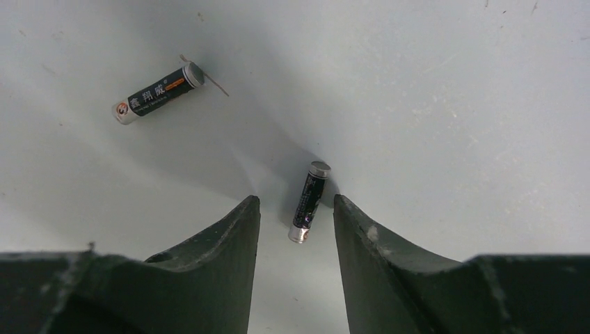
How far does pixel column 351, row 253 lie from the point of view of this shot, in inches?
approximately 3.9 inches
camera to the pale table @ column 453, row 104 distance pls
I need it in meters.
approximately 0.129 meters
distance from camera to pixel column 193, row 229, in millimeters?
approximately 158 millimeters
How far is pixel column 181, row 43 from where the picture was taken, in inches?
approximately 4.8 inches
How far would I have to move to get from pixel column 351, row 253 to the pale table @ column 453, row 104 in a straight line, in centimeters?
approximately 8.1 centimeters
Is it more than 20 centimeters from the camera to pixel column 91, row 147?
no
